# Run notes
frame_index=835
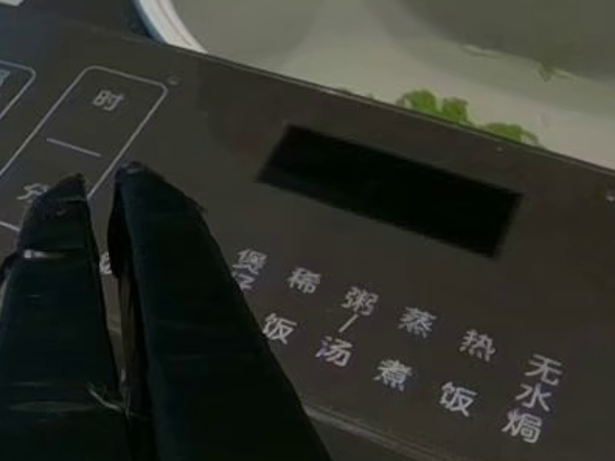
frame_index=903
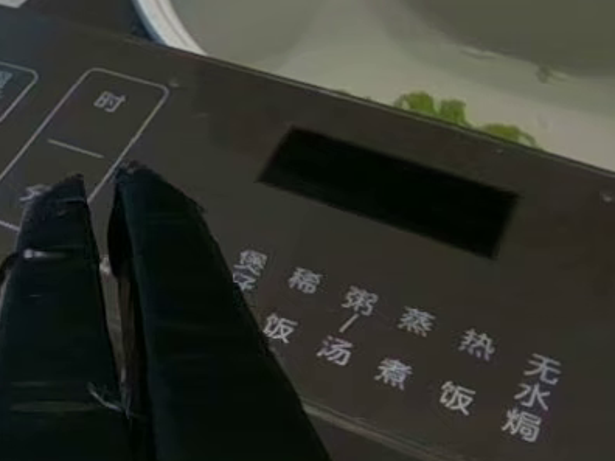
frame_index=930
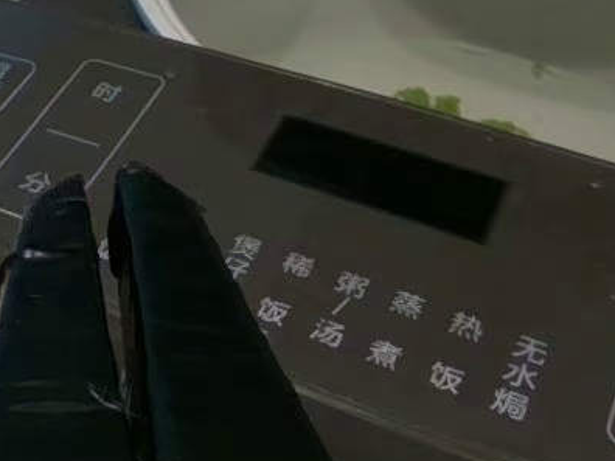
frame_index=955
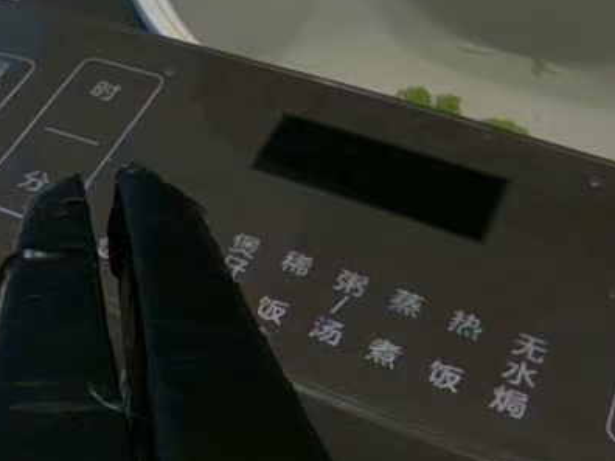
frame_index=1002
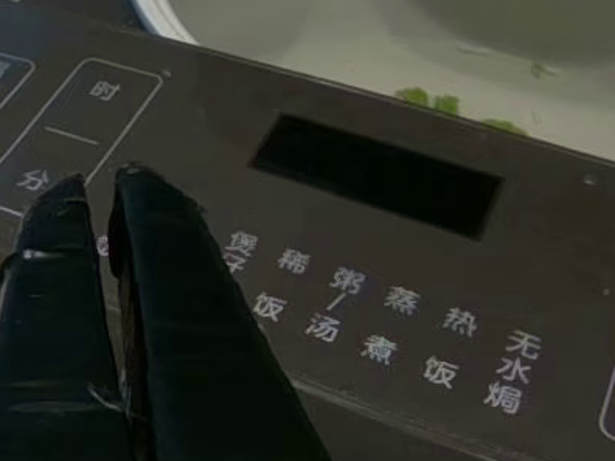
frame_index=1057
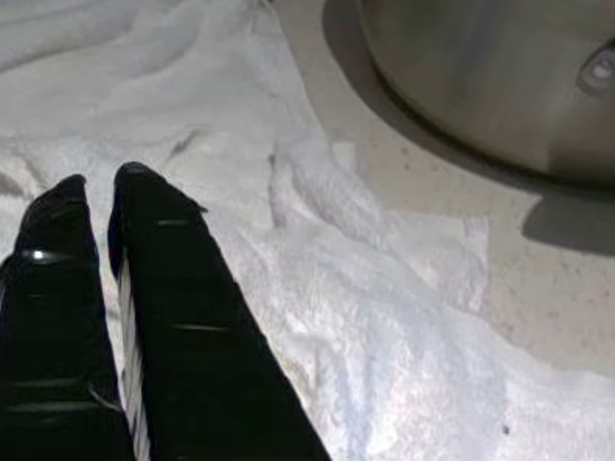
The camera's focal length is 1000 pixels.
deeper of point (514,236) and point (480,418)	point (514,236)
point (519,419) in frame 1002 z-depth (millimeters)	149
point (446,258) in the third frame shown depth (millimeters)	170
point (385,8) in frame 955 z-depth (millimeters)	404
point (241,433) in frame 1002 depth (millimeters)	87
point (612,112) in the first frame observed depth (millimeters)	396
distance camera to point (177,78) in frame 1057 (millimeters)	502
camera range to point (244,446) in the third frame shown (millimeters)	85
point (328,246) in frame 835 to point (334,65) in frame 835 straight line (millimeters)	228
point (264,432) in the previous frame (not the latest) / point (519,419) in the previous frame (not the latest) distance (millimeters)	69
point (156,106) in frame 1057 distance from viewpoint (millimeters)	482
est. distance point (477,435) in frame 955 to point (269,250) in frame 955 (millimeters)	43
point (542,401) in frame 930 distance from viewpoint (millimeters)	151
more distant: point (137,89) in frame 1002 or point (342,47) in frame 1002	point (342,47) in frame 1002
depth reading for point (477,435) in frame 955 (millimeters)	145
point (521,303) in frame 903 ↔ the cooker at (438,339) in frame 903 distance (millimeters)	16
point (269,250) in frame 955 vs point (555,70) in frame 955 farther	point (555,70) in frame 955
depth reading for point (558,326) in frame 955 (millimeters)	162
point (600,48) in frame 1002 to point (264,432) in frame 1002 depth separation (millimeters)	326
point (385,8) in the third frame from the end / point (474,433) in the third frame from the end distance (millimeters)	282
